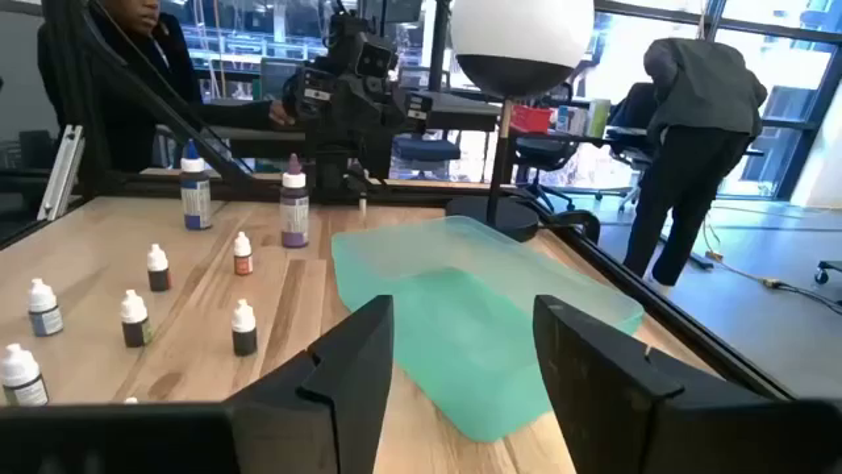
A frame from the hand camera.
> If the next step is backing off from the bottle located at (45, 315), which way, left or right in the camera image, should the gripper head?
right
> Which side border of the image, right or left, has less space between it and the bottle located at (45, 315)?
left
